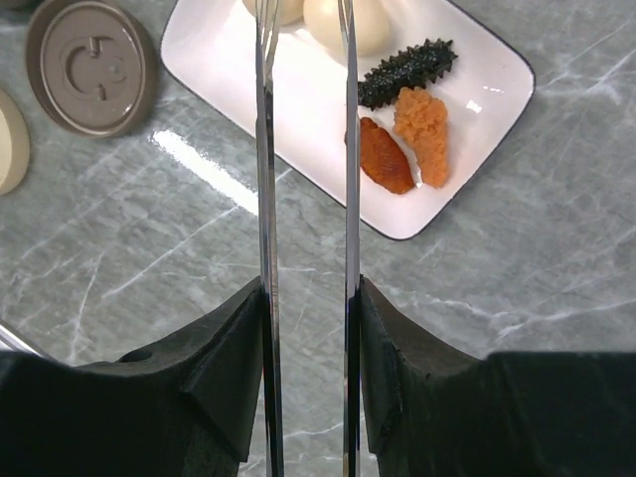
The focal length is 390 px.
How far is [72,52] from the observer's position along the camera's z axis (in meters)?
0.335

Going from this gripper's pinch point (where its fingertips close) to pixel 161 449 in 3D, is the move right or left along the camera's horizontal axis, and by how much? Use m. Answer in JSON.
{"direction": "left", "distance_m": 0.020}

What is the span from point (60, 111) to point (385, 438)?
1.324 feet

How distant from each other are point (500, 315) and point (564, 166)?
129mm

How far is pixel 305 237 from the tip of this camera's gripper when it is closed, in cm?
19.4

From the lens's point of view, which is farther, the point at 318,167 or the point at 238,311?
the point at 318,167

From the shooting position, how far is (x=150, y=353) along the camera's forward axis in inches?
3.07

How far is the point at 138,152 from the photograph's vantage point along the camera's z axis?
13.90 inches

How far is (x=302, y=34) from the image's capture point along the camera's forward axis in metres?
0.296

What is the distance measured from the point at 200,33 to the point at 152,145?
0.351 ft

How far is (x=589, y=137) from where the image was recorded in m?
0.287

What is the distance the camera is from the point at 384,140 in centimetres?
28.8

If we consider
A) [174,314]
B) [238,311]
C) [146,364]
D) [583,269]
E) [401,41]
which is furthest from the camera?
[174,314]

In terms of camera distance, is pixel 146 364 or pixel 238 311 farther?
pixel 238 311

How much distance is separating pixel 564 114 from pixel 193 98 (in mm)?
295

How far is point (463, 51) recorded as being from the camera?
0.882 feet

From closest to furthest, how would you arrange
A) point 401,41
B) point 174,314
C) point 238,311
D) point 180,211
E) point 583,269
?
point 238,311, point 401,41, point 583,269, point 180,211, point 174,314

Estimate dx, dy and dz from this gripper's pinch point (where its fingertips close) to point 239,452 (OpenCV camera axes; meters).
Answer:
(-0.017, 0.037, -0.049)

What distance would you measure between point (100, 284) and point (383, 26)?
0.352 metres

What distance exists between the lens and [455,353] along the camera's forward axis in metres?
0.079

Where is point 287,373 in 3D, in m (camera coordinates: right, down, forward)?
(-0.036, 0.131, 0.375)

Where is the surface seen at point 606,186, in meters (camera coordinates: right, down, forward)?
(0.212, -0.038, 0.291)

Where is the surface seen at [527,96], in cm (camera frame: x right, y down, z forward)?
(13.6, -9.4, 26.1)

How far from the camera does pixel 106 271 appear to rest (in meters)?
0.387

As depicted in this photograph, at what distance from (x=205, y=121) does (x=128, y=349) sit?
24.8 cm

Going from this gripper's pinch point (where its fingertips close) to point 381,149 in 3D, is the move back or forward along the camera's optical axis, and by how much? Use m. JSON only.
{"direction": "forward", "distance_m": 0.141}

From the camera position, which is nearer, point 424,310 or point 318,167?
point 318,167
